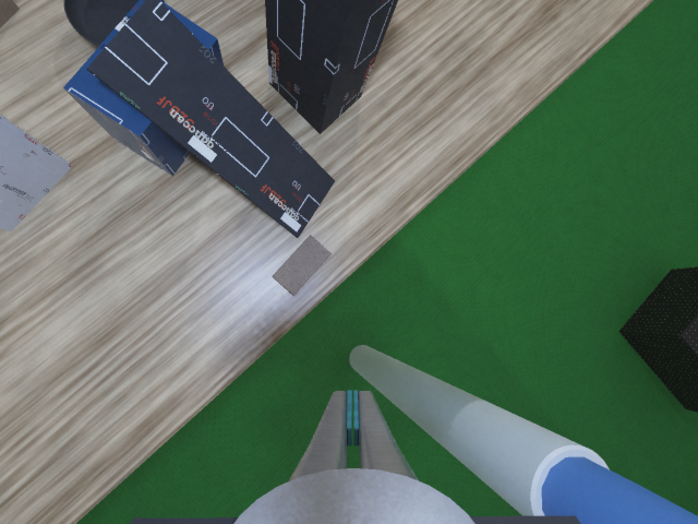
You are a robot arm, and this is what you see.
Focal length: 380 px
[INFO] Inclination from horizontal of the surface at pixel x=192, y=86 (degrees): 34°
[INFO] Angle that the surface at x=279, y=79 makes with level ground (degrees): 90°
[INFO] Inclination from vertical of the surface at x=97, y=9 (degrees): 90°
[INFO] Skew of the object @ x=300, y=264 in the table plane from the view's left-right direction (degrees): 49°
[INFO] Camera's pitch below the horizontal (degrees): 78°
